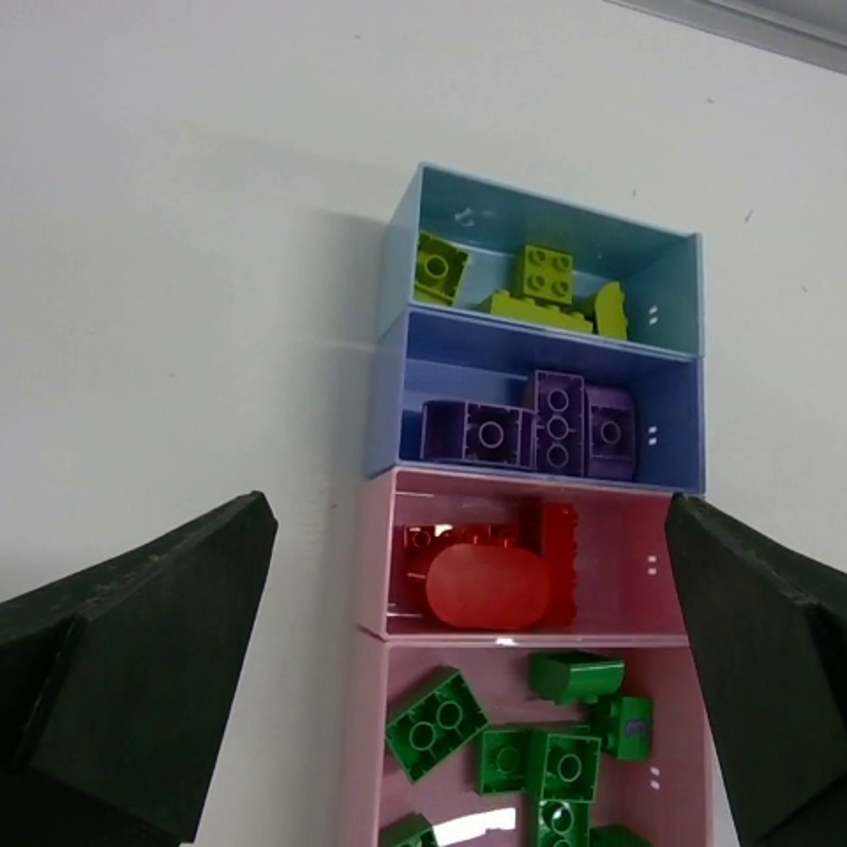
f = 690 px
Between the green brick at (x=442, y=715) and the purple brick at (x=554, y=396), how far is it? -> 7.1 inches
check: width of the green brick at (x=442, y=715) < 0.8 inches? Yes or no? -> No
